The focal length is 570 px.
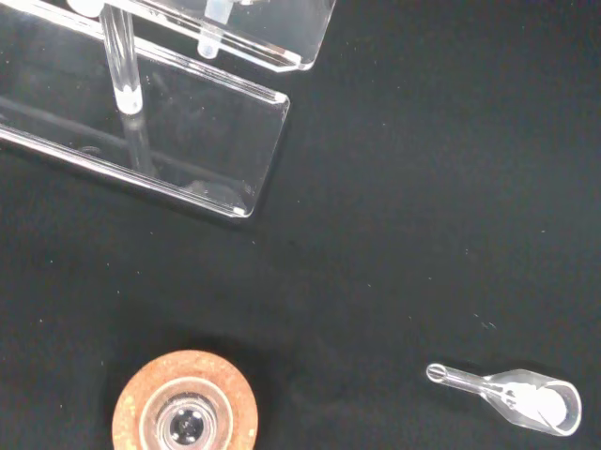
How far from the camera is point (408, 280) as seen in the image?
0.393 metres

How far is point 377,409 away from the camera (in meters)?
0.365

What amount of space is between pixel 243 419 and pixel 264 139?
18.6 cm

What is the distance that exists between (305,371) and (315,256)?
0.247 ft

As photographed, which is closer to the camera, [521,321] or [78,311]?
[78,311]

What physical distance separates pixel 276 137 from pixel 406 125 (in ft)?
0.325

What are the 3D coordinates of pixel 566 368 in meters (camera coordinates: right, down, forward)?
(0.182, 0.099, 0.399)

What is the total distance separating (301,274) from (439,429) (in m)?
0.132

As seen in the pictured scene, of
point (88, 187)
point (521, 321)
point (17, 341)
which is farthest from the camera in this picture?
point (521, 321)

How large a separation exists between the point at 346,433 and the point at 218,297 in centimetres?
11.6

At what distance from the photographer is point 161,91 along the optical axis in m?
0.392

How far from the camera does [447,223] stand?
41.1cm

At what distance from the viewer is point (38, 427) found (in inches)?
12.81

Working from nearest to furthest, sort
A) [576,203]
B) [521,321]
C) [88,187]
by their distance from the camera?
[88,187] → [521,321] → [576,203]

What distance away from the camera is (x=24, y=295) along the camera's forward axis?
34.3cm

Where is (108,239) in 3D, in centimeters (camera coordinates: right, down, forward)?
(-12.2, 0.8, 36.1)

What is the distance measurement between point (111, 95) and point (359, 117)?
0.172 meters

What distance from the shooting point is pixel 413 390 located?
37.3cm

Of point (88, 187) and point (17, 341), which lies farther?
point (88, 187)

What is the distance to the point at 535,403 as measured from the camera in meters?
0.374

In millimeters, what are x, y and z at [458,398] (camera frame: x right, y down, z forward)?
(102, 113, 378)

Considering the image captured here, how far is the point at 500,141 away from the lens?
439 mm
